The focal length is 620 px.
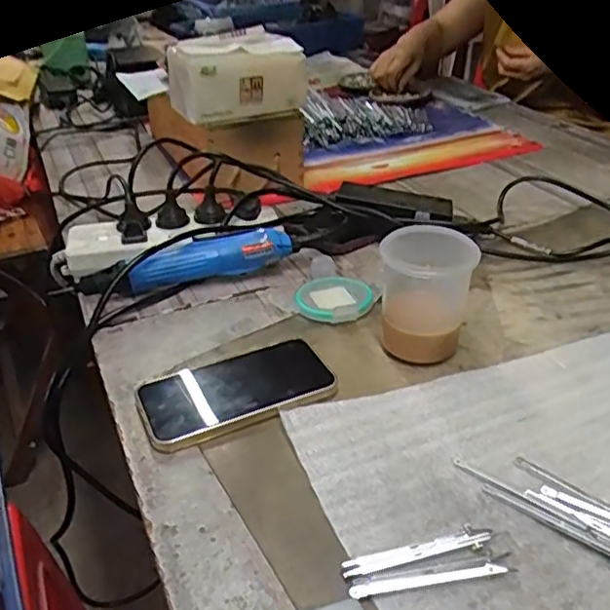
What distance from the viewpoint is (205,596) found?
347mm

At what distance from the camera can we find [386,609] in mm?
335

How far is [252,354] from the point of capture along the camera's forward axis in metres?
0.504

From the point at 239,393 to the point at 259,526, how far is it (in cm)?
11.3

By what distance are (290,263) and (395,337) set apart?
0.154 m

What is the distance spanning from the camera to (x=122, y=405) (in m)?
0.472

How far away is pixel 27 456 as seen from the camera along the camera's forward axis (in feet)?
3.811

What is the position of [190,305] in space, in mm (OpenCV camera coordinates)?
(-108, 0, 584)

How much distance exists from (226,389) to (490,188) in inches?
18.41

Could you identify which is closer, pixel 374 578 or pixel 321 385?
pixel 374 578

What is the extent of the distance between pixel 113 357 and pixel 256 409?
0.469ft

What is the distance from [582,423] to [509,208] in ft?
1.122

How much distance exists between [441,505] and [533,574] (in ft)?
0.213

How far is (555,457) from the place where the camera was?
0.425 metres

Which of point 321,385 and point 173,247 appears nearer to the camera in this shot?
point 321,385

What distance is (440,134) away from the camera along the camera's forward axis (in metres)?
0.923

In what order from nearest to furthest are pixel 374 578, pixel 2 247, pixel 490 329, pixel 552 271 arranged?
pixel 374 578 < pixel 490 329 < pixel 552 271 < pixel 2 247

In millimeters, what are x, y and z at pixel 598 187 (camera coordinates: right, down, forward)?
(360, -144, 760)

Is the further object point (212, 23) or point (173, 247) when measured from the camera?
point (212, 23)

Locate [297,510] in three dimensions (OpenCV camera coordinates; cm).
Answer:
(-0.5, 12.9, 39.0)

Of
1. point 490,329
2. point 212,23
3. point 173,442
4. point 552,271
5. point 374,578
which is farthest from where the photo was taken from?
point 212,23

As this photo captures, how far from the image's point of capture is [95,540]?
1218 millimetres

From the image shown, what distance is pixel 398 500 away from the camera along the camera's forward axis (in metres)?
0.398
